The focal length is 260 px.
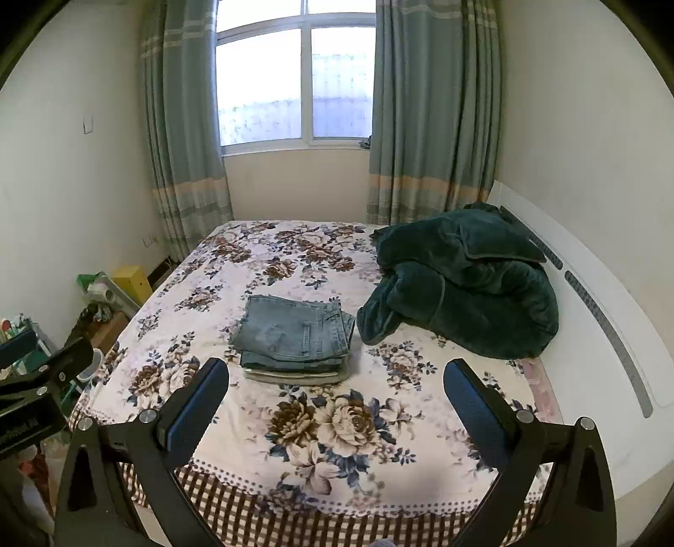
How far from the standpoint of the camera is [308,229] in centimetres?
161.2

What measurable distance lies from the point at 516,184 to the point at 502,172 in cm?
21.4

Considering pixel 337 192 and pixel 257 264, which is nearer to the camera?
pixel 257 264

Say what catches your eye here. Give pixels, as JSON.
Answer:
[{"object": "white headboard", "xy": [598, 303]}]

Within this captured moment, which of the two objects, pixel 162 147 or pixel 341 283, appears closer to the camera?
pixel 341 283

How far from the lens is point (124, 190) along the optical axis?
1491 mm

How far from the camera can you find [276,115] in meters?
1.64

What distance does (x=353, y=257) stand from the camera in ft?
4.41

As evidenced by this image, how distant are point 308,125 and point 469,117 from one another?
1129 mm

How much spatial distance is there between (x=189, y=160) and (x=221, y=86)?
2.150ft

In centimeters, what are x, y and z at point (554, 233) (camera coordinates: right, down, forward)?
(98.7, -22.6, 83.5)

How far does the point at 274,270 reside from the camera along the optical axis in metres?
1.26

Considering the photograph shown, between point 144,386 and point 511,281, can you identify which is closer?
point 144,386

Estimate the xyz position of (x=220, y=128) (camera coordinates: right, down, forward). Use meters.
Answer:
(-0.931, -1.264, 1.681)

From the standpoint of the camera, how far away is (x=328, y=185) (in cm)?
176.5

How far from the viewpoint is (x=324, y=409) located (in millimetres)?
696

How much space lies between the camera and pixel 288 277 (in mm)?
1216

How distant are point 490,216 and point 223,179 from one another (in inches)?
72.42
